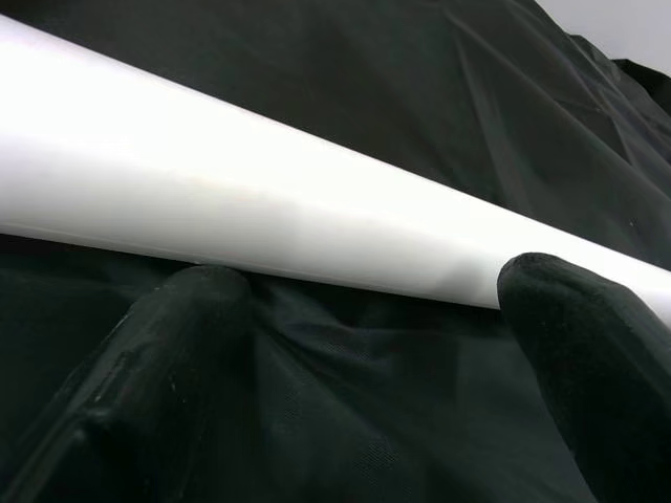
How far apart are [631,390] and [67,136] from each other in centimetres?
9.9

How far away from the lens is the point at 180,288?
0.258 ft

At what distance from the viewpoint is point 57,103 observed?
73mm

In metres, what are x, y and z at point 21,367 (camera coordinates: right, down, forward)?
(-0.061, 0.023, 0.081)

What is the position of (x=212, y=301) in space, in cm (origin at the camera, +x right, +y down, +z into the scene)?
(-2.4, 1.0, 8.0)

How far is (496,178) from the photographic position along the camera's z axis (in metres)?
0.190

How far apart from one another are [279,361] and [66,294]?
50mm

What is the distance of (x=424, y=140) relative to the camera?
17.6 centimetres

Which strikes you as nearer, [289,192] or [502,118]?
[289,192]

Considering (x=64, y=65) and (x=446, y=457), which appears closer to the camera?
(x=64, y=65)

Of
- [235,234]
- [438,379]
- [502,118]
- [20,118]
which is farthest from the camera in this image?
[502,118]

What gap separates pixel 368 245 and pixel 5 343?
7.9cm

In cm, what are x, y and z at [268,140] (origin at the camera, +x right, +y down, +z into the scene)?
(-1.5, -2.3, 9.1)

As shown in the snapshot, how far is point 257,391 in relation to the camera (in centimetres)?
10.0

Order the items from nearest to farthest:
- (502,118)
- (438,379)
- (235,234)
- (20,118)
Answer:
1. (20,118)
2. (235,234)
3. (438,379)
4. (502,118)

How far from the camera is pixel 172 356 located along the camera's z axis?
2.65 inches

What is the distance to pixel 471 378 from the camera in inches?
5.15

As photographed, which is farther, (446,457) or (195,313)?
(446,457)

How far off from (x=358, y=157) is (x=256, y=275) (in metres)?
0.041

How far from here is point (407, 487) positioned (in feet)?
0.344

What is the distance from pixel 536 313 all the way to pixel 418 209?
4.0 cm

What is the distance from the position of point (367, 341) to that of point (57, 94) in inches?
3.64

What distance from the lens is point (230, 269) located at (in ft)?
0.308
